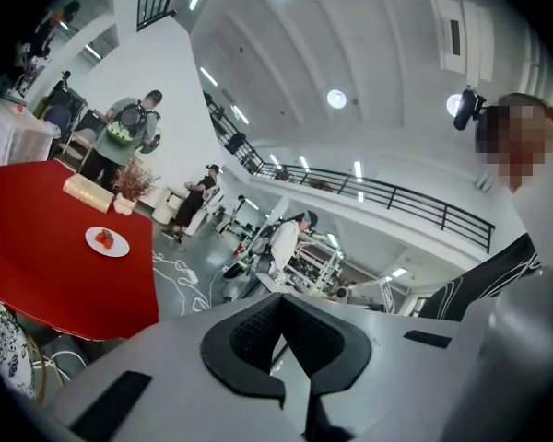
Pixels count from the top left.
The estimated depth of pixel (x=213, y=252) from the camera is 9.9 ft.
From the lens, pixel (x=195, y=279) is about 5.4 ft away.
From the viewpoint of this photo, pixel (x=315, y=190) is 11.4 ft away.
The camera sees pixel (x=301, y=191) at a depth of 12.1 ft.
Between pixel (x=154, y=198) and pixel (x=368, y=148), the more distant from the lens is pixel (x=368, y=148).
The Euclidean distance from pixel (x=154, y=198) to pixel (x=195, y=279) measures 7.1 ft.
